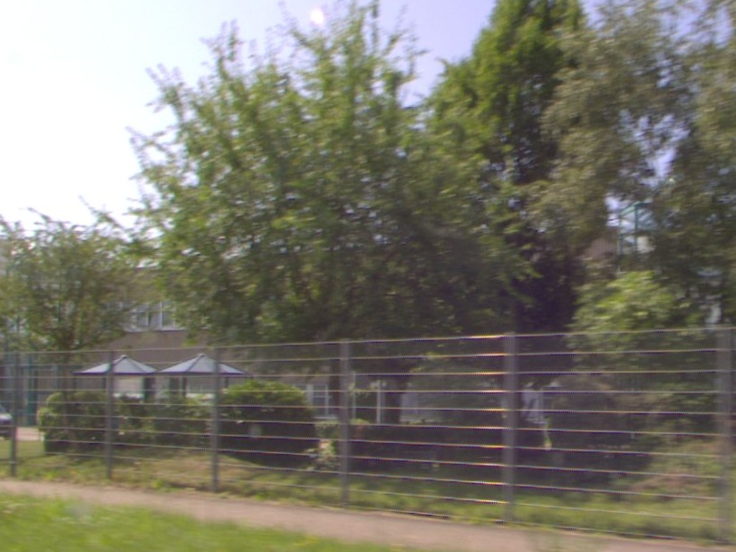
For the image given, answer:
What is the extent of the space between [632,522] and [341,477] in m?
4.97

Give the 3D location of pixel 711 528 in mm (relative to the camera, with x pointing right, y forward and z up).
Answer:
(3384, 8234, -2393)

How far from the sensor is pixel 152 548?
8279 mm

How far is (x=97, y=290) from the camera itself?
18.5 metres

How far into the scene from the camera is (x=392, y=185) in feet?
44.7

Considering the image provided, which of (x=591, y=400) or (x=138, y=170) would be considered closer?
(x=591, y=400)

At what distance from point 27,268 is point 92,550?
11333mm

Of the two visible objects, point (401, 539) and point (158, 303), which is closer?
point (401, 539)

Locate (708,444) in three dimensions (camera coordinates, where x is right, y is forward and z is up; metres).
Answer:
(4.68, 11.60, -2.21)

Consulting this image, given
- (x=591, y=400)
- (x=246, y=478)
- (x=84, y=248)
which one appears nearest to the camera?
(x=591, y=400)

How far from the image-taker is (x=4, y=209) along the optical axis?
730 inches

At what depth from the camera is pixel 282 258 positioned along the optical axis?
47.4ft

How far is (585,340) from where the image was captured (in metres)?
13.1

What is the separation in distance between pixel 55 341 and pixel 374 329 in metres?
7.51

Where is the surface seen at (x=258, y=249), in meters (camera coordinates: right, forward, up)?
(-1.72, 15.16, 0.38)

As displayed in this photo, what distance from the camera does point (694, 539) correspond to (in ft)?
26.7

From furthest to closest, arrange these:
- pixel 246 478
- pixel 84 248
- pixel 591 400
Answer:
pixel 84 248 → pixel 246 478 → pixel 591 400

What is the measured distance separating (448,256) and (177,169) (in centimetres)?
599

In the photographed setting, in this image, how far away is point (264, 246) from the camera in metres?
14.2

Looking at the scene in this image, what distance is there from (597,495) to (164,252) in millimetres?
8564

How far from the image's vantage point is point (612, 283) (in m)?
15.9

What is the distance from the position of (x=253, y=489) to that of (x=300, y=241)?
12.3 feet
